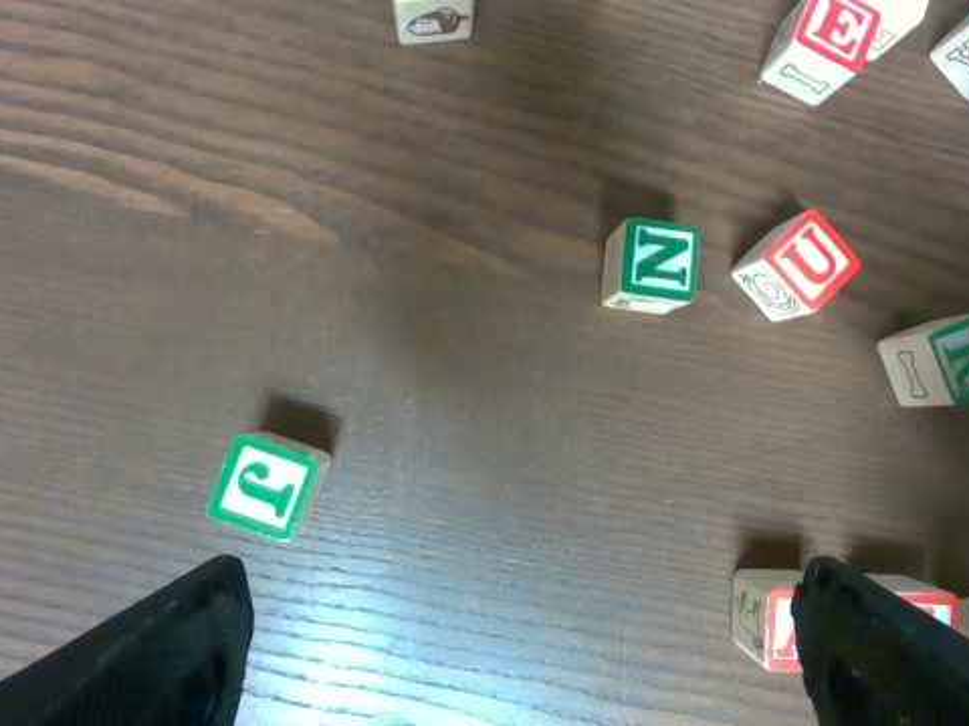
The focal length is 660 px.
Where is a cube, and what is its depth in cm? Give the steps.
Position in the image: (945, 364)
Edge pixels: (931, 324), (958, 404)
Size in the image = √((958 − 931)² + (404 − 324)²) = 84 px
Real size ≈ 3.3 cm
Depth = focal length × real size ÷ size in the image = 660 × 3.3 ÷ 84 = 25.9 cm
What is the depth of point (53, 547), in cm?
24.2
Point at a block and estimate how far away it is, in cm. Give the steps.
Position in the image: (277, 466)
Edge pixels: (223, 469), (315, 501)
Size in the image = √((315 − 223)² + (501 − 469)²) = 97 px
Real size ≈ 3.2 cm
Depth = focal length × real size ÷ size in the image = 660 × 3.2 ÷ 97 = 21.8 cm
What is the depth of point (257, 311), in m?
0.256
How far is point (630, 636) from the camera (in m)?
0.263
